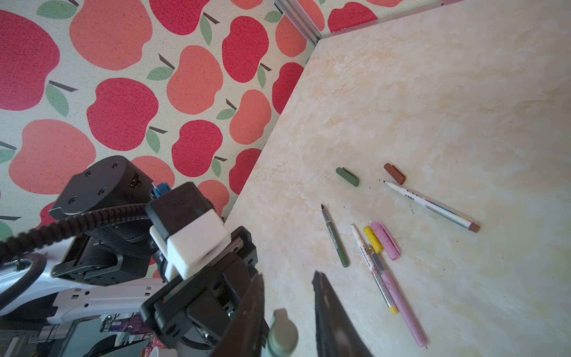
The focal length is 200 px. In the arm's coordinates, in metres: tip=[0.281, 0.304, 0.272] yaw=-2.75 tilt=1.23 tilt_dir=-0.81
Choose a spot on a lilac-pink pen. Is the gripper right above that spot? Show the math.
Lilac-pink pen: at (409, 317)
Spot straight below the gripper: (436, 302)
Gap right in the picture ≈ -0.034 m
Gap up in the picture ≈ -0.014 m
Picture right, in the arm's axes = (cos(yaw), sin(yaw)) = (cos(-2.75), sin(-2.75)) = (-0.924, -0.382)
Picture up, in the arm's axes = (-sin(yaw), cos(yaw)) = (0.382, -0.924)
Move = gap right × picture right + gap up × picture up = -0.034 × (-0.924, -0.382) + (-0.014) × (0.382, -0.924) = (0.026, 0.026) m
Target = tip + move = (0.281, 0.304) + (0.026, 0.026) = (0.307, 0.330) m
Length of the move = √(0.026² + 0.026²) = 0.037 m
Lined up (within 0.02 m)? 0.037 ≥ 0.02, so no
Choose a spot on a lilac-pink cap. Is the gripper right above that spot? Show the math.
Lilac-pink cap: at (381, 232)
Spot straight below the gripper: (436, 302)
Gap right in the picture ≈ -0.039 m
Gap up in the picture ≈ 0.090 m
Picture right, in the arm's axes = (cos(yaw), sin(yaw)) = (cos(-2.75), sin(-2.75)) = (-0.924, -0.382)
Picture up, in the arm's axes = (-sin(yaw), cos(yaw)) = (0.382, -0.924)
Move = gap right × picture right + gap up × picture up = -0.039 × (-0.924, -0.382) + 0.090 × (0.382, -0.924) = (0.070, -0.068) m
Target = tip + move = (0.281, 0.304) + (0.070, -0.068) = (0.351, 0.236) m
Length of the move = √(0.070² + (-0.068)²) = 0.098 m
Lined up (within 0.02 m)? 0.098 ≥ 0.02, so no
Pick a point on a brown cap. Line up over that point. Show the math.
Brown cap: at (397, 175)
Spot straight below the gripper: (436, 302)
Gap right in the picture ≈ 0.010 m (measured in the arm's xy plane; from this camera angle, the point appears left of the landing spot)
Gap up in the picture ≈ 0.166 m
Picture right, in the arm's axes = (cos(yaw), sin(yaw)) = (cos(-2.75), sin(-2.75)) = (-0.924, -0.382)
Picture up, in the arm's axes = (-sin(yaw), cos(yaw)) = (0.382, -0.924)
Move = gap right × picture right + gap up × picture up = 0.010 × (-0.924, -0.382) + 0.166 × (0.382, -0.924) = (0.054, -0.157) m
Target = tip + move = (0.281, 0.304) + (0.054, -0.157) = (0.335, 0.147) m
Length of the move = √(0.054² + (-0.157)²) = 0.166 m
Lined up to begin with (within 0.02 m)? 0.166 ≥ 0.02, so no
